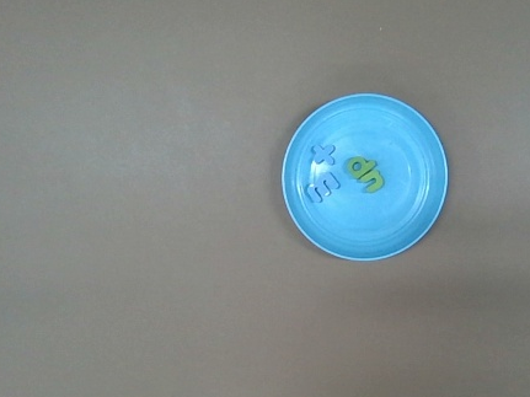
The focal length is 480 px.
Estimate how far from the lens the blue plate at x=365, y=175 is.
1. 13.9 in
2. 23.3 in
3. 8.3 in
2.
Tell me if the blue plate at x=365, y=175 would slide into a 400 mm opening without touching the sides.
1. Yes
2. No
1.
